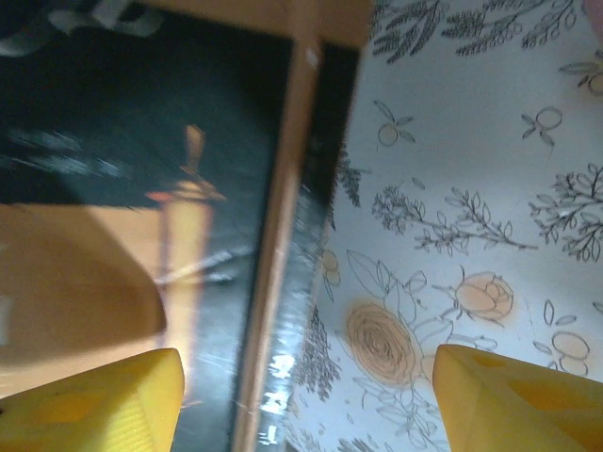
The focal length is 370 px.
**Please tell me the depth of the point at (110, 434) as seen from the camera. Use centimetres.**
6.1 cm

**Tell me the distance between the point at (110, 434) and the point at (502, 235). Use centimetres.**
11.1 cm

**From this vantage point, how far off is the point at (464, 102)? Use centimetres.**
11.2 cm

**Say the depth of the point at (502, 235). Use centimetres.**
11.2 cm

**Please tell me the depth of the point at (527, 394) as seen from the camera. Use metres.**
0.072 m

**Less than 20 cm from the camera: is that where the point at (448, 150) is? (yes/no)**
Yes

